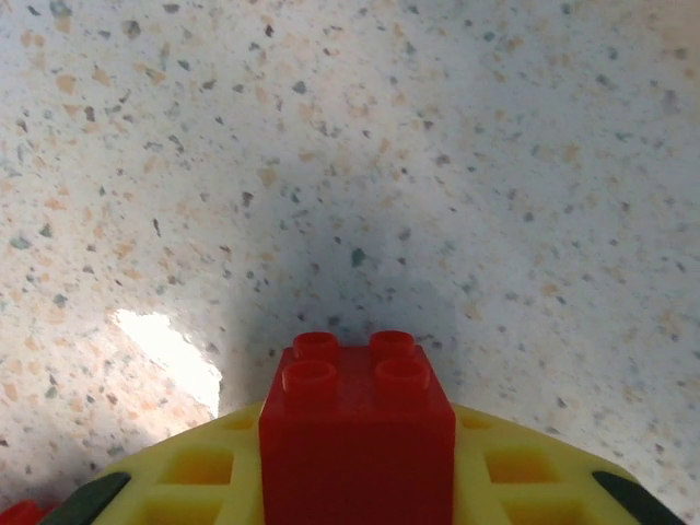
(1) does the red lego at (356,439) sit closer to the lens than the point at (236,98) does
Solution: yes
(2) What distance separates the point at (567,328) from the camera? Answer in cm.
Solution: 10.4 centimeters
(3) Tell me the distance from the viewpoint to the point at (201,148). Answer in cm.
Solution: 9.2 centimeters
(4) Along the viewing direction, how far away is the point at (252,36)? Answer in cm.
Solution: 8.9 centimeters
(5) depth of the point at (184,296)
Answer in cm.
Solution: 9.7 centimeters
